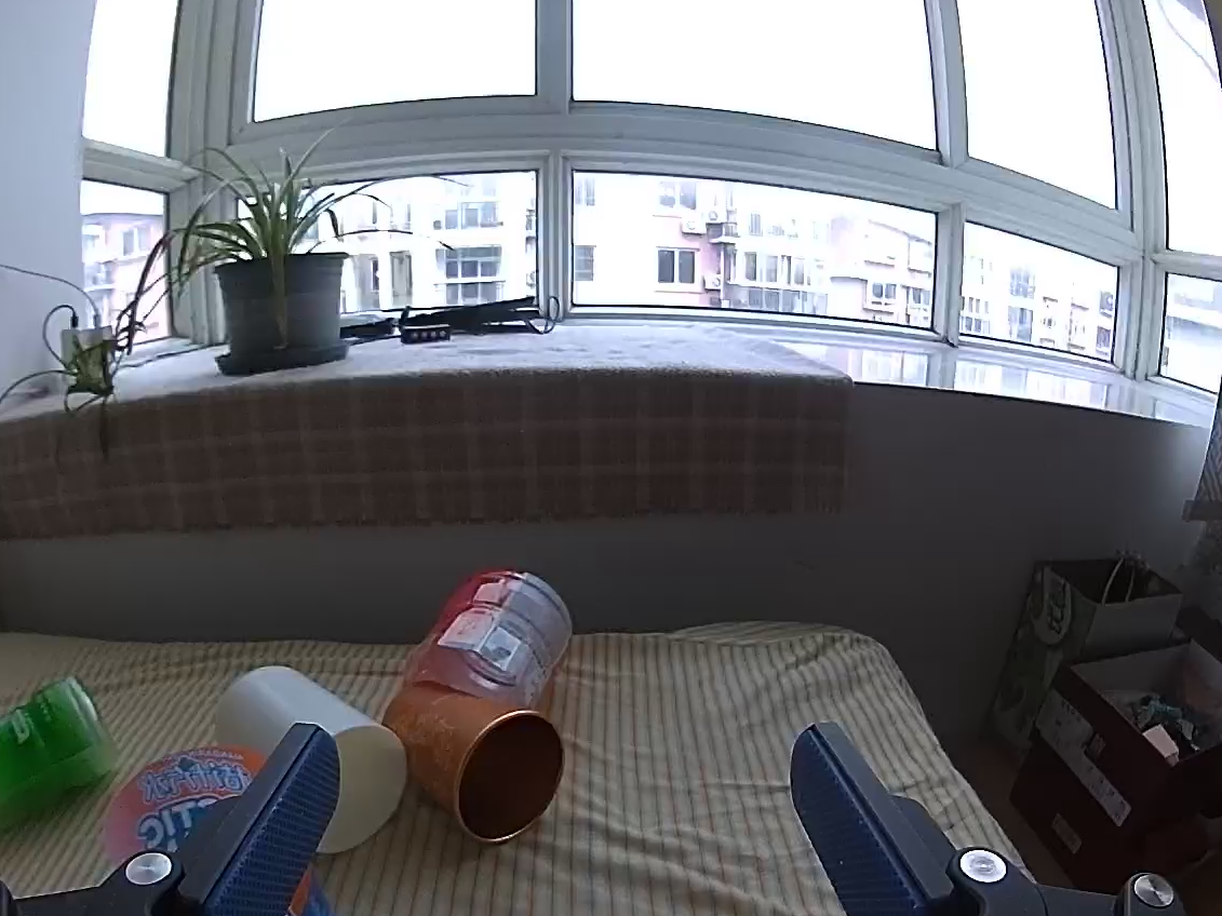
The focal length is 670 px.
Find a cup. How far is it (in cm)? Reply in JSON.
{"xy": [437, 722], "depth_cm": 32.4}
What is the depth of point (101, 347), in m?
0.464
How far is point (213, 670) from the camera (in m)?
0.453
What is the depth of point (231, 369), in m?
0.605
